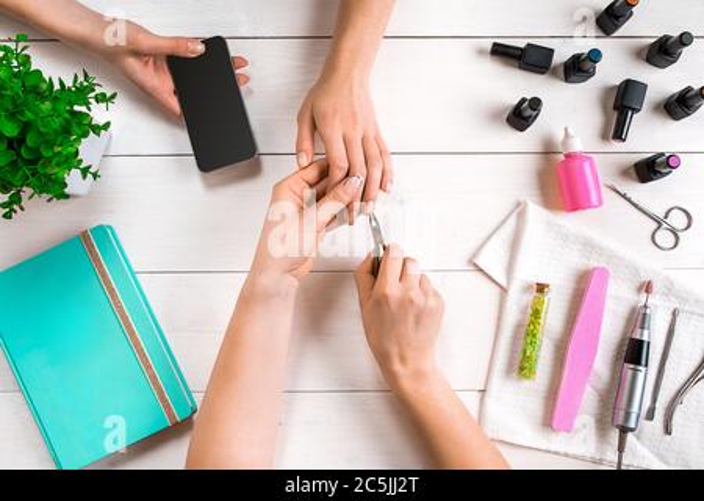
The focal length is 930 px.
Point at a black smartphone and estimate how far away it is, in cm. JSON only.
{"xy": [213, 107], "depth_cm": 96.9}
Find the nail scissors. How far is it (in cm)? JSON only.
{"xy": [660, 221], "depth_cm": 98.2}
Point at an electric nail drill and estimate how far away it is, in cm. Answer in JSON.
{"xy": [632, 378], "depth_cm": 94.5}
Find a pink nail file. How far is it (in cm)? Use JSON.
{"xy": [581, 351], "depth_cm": 96.3}
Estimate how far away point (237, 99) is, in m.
0.970
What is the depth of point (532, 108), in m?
0.956
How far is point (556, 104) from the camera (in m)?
0.992
